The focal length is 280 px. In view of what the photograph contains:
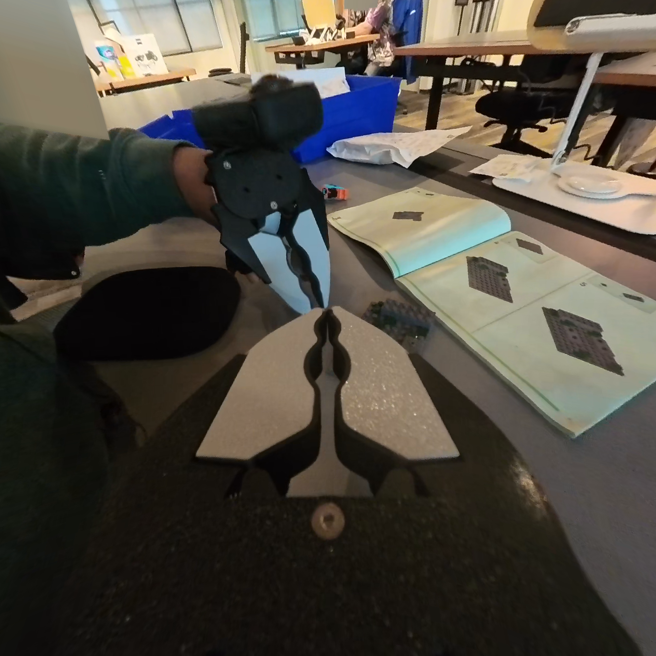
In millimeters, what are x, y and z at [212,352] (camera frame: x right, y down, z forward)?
(-111, 23, 264)

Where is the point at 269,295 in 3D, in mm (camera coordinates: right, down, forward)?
(-66, -37, 312)

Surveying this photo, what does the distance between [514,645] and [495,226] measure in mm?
389

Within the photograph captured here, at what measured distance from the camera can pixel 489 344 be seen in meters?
0.236

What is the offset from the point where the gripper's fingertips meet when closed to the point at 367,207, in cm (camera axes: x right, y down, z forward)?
(6.1, -18.2, 29.0)

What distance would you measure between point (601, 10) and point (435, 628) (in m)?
0.568

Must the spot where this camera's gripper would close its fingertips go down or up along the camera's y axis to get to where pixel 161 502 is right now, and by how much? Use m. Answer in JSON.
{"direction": "down", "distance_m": 0.044}

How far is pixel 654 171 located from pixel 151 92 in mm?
3047

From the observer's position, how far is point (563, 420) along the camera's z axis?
188 millimetres

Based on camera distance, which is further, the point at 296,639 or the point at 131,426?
the point at 131,426

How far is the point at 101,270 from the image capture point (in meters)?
0.384

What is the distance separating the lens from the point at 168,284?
319 mm

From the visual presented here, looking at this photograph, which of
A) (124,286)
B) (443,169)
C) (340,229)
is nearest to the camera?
(124,286)

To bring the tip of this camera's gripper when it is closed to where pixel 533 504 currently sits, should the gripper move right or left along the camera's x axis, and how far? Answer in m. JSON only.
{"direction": "right", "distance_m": 0.041}

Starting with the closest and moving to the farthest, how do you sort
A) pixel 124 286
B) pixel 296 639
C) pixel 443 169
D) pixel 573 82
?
1. pixel 296 639
2. pixel 124 286
3. pixel 443 169
4. pixel 573 82

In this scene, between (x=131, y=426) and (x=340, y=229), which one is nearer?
(x=131, y=426)

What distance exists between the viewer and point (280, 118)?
0.145 meters

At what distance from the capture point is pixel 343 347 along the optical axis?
0.099 metres

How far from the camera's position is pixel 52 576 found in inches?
5.69

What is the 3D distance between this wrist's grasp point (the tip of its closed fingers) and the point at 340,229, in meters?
0.277

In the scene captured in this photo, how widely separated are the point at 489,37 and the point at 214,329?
249.8 centimetres

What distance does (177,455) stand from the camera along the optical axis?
6.4 cm

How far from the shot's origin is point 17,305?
0.956m

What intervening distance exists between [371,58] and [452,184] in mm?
3795

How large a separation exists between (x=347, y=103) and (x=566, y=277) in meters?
0.544

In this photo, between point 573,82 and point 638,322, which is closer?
point 638,322

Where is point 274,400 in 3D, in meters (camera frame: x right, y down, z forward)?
(-0.015, 0.021, 0.078)
